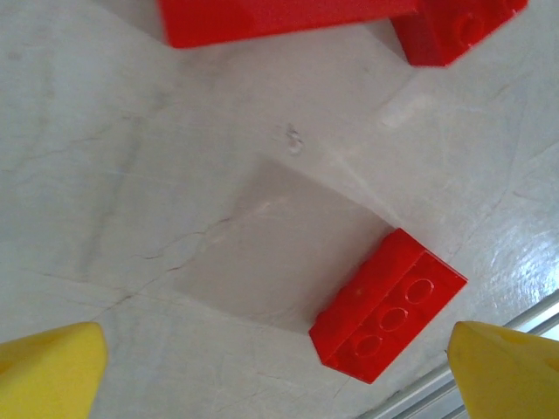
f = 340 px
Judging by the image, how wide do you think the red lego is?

Close to 0.036 m.

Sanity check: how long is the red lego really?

I'd put the red lego at 0.063 m.

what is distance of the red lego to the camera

I'd estimate 0.138 m.

